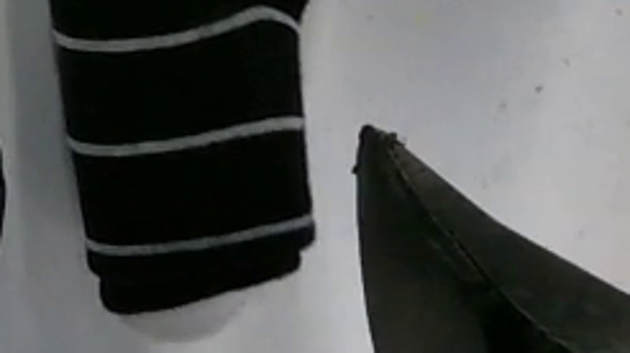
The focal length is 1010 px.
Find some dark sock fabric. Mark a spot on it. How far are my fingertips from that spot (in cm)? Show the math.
Where the fingertips would meet: at (174, 155), depth ≈ 14.9 cm
Dark sock fabric: at (175, 42), depth ≈ 15.4 cm
Forward = object depth - fingertip depth = 15.4 - 14.9 = 0.5 cm
Right of the fingertips ≈ 0.0 cm
Down from the fingertips ≈ -1.7 cm
Straight-line distance = sqrt(forward^2 + right^2 + down^2) = sqrt(0.5^2 + 0.0^2 + (-1.7)^2) = 1.8 cm
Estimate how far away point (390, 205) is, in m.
0.120
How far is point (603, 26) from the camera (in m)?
0.231
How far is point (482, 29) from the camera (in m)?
0.217
